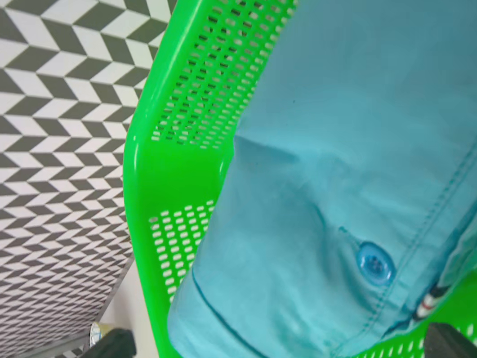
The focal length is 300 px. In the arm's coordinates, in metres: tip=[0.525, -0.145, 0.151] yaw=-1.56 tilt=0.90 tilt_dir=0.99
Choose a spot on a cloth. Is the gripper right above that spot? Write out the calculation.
Cloth: pixel (370, 110)
Spot straight below the gripper: (333, 298)
Offset right in the picture: about 0.016 m
Offset up in the picture: about 0.068 m
Picture right, in the arm's axes = (cos(yaw), sin(yaw)) = (cos(-1.56), sin(-1.56)) = (0.011, -1.000)
Picture up, in the arm's axes = (-sin(yaw), cos(yaw)) = (1.000, 0.011)
Move = offset right * picture right + offset up * picture up = 0.016 * (0.011, -1.000) + 0.068 * (1.000, 0.011) = (0.068, -0.015) m
Goal = tip + move = (0.525, -0.145) + (0.068, -0.015) = (0.593, -0.160) m
Length of the move = sqrt(0.068^2 + (-0.015)^2) = 0.070 m
Lined up (within 0.02 m)? 0.070 >= 0.02, so no
